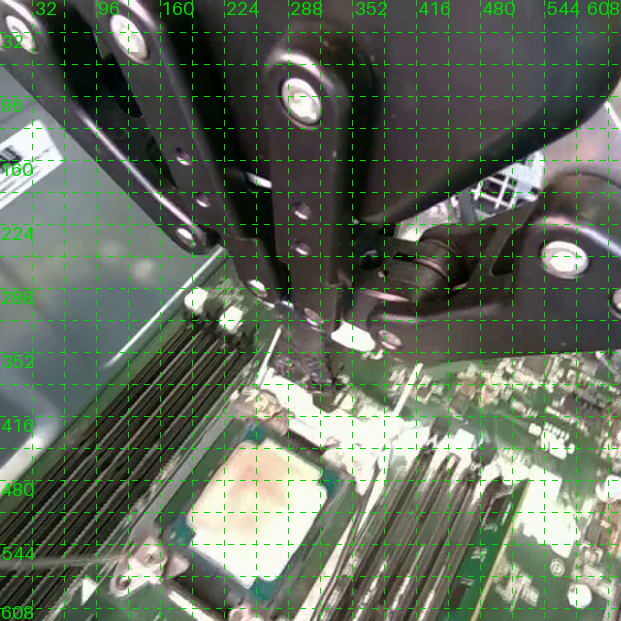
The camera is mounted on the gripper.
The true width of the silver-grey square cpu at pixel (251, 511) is 44mm.
